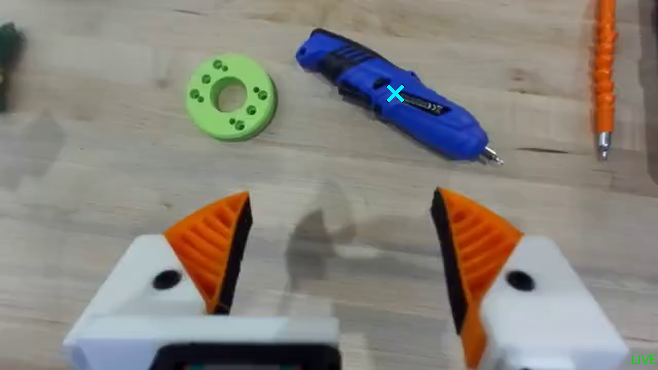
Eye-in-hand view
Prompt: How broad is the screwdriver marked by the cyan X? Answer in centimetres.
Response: Around 5 cm.

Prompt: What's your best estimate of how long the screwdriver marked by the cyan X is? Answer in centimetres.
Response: Around 23 cm.

